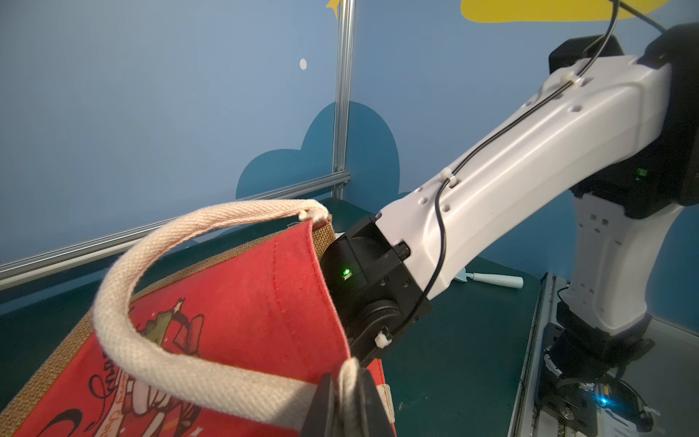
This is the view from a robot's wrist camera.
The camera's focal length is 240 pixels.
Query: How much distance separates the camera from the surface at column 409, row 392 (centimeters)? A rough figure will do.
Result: 35 centimeters
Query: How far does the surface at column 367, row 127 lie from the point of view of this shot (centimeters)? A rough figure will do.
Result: 79 centimeters
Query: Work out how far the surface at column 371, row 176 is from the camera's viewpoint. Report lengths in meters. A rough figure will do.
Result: 0.83 meters
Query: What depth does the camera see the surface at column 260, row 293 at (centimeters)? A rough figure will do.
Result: 13 centimeters
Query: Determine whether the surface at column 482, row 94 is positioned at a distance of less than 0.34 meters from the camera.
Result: No
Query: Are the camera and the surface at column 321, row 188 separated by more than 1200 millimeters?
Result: No
